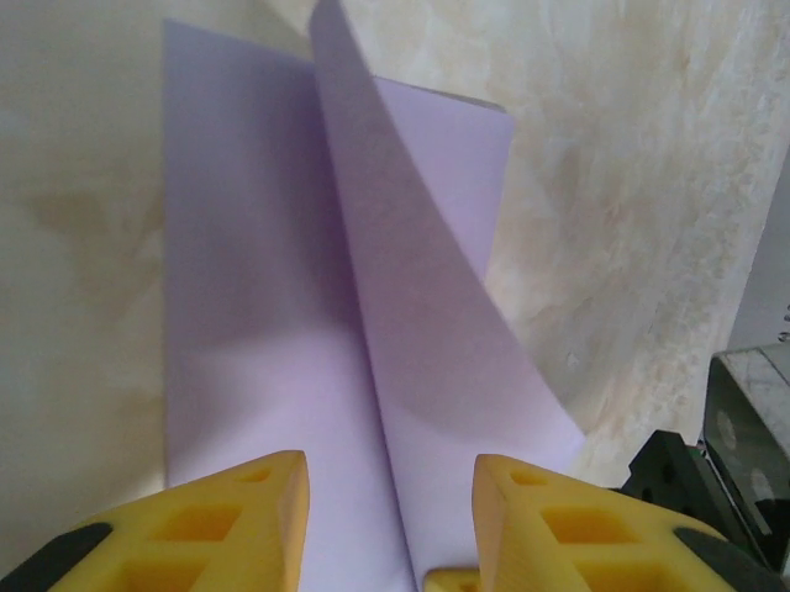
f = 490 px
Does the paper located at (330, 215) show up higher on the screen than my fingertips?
Yes

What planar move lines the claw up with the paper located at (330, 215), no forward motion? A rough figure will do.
Left: 14mm, then up: 42mm

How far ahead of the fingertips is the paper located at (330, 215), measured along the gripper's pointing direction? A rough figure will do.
About 35mm

